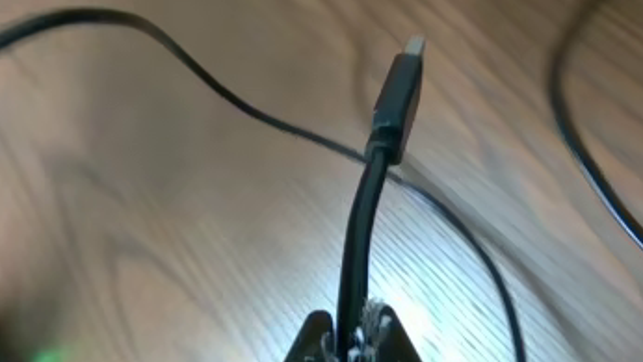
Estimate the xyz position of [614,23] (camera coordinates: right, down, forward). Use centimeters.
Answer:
(13.0, -7.0, 26.0)

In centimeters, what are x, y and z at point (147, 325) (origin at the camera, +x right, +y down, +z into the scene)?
(-11.8, 9.9, 41.9)

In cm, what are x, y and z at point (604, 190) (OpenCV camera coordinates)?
(12.5, 0.4, 26.2)

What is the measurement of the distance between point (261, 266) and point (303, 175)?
62mm

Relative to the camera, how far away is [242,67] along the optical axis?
37.8 cm

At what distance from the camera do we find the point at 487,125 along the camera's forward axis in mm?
291

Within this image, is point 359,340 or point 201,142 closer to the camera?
point 359,340

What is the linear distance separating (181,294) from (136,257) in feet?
0.160

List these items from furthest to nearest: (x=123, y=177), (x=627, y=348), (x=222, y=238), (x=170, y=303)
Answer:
(x=123, y=177), (x=170, y=303), (x=222, y=238), (x=627, y=348)

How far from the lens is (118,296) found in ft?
1.434

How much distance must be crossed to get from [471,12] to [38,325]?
1.346ft

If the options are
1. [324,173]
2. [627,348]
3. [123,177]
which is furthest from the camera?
[123,177]

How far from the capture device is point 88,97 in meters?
0.463

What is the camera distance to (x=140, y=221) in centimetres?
42.5

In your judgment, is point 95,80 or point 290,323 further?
point 95,80

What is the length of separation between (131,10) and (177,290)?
205mm

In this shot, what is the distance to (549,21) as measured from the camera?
10.86 inches

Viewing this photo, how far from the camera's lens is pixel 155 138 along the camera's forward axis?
42.0 centimetres

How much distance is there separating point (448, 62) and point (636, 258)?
12.6cm

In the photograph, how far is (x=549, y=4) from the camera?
0.905 ft

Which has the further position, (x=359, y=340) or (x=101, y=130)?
(x=101, y=130)

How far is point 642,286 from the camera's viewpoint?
9.97 inches

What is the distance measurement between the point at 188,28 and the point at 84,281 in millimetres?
206
